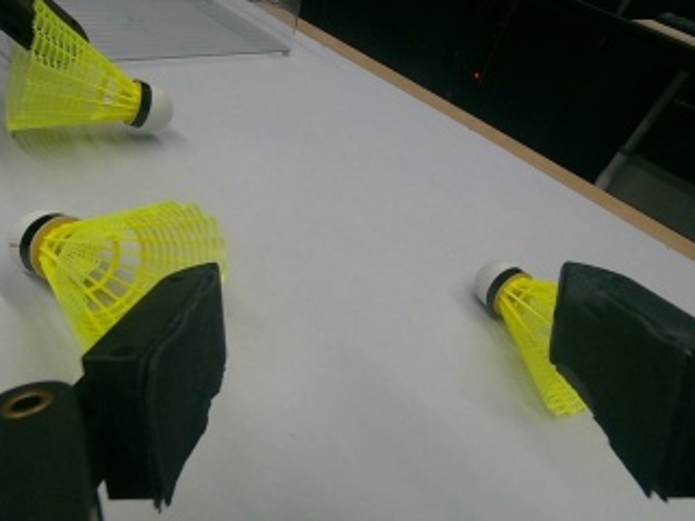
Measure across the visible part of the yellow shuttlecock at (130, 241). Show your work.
True size ≈ 5.8 cm
Edges: (50, 286), (194, 206)
Apparent size = √((194 - 50)² + (286 - 206)²) = 165 px
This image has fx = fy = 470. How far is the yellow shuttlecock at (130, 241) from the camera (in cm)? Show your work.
Distance = focal length · true size / apparent size = 470 · 5.8 / 165 = 16.5 cm
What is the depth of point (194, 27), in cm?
39.0
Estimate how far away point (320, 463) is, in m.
0.167
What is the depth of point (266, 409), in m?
0.177
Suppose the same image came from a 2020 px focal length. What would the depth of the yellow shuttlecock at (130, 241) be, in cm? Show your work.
Distance = focal length · true size / apparent size = 2020 · 5.8 / 165 = 71.0 cm
